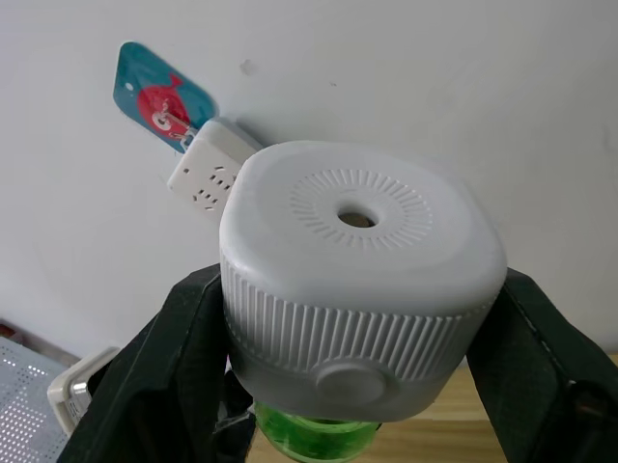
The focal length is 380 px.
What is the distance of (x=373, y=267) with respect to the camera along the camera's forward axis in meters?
0.066

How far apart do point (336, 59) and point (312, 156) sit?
7.58 inches

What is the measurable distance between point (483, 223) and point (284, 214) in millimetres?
41

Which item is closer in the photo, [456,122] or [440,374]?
[440,374]

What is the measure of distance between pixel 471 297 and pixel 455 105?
8.66 inches

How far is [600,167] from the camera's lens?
0.810ft

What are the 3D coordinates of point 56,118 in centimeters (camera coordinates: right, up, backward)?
(-26.8, 12.0, -39.5)

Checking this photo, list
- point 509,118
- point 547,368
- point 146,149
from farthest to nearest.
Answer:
point 146,149
point 509,118
point 547,368

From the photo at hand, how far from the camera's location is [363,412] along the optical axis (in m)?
0.077

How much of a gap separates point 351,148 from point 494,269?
48 mm

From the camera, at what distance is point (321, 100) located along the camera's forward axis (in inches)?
11.06

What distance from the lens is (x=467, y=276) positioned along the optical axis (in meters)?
0.066

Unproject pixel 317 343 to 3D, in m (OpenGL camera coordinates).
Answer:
(0.001, -0.020, -0.068)

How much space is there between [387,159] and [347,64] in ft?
0.618

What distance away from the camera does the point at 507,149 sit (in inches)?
10.19

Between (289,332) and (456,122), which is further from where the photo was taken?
(456,122)

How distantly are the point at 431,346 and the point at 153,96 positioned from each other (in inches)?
13.28

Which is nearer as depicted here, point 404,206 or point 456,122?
point 404,206

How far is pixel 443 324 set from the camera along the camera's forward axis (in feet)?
0.217

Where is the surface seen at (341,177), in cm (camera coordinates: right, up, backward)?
(0.7, 1.2, -8.8)

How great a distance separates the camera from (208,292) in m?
0.078

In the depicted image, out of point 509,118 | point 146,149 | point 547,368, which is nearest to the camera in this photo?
point 547,368

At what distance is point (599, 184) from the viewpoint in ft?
0.839
